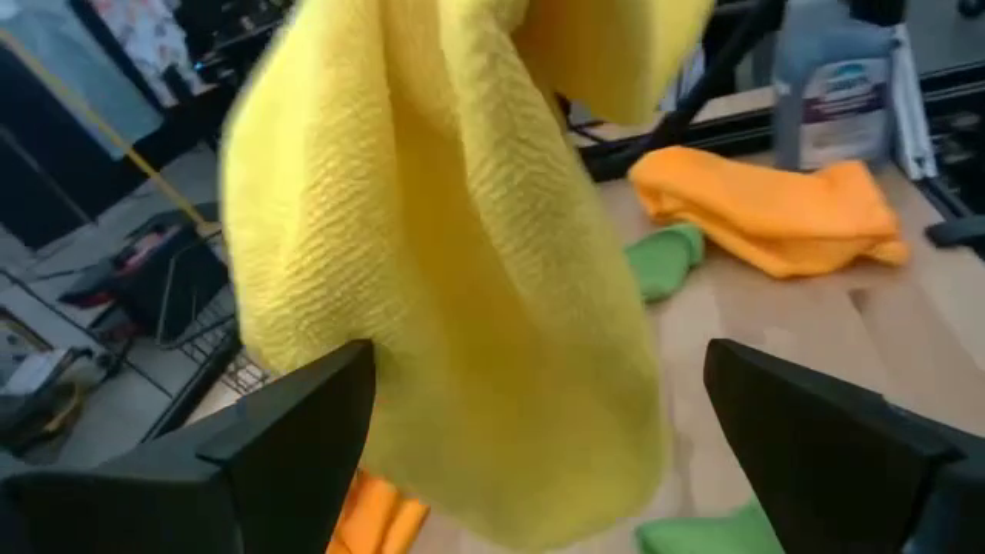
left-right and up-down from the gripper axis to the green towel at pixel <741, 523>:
128 mm right and 169 mm down.
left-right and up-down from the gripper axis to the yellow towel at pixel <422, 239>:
26 mm left and 27 mm up.
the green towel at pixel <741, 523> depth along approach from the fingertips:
121 mm.
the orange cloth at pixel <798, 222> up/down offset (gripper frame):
41 mm down.
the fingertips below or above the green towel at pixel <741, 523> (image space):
Above.
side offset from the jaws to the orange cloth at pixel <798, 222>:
247 mm right.
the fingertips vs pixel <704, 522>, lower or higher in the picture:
Higher.
